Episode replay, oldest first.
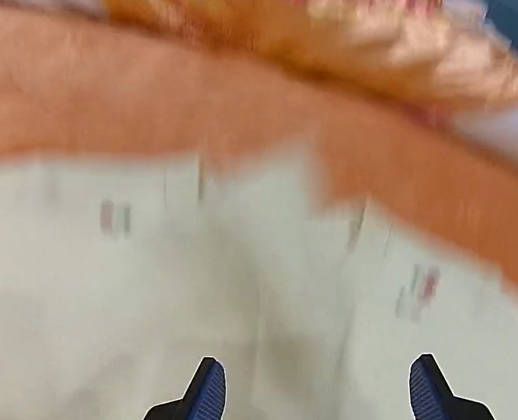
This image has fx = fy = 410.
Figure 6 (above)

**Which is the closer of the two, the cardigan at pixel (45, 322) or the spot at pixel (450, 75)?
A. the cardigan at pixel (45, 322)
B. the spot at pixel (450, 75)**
A.

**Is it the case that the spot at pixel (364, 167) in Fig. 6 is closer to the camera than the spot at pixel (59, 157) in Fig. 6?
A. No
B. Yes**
A.

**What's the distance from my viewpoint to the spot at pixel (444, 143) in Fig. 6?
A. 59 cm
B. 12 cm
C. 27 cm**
A.

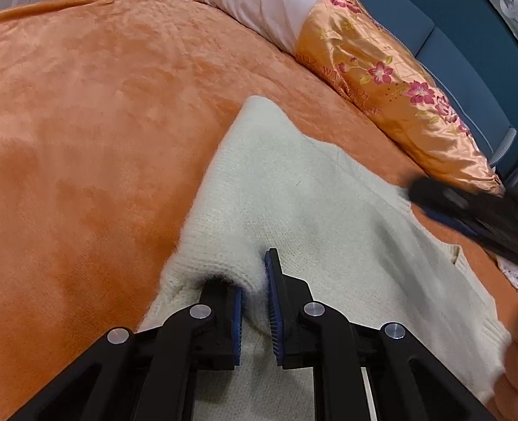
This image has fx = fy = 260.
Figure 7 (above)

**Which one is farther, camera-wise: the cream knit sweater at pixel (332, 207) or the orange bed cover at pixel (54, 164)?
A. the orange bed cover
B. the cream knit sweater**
B.

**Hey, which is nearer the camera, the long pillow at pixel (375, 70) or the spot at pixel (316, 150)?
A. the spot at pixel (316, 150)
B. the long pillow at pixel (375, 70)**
A.

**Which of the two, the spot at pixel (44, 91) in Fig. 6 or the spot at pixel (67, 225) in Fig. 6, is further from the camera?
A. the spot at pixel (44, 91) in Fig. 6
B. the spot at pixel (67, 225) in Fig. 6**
A.

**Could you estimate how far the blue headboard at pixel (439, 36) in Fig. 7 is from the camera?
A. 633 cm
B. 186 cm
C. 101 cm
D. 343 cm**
C.

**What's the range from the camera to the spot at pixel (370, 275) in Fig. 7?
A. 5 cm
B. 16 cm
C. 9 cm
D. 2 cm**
B.

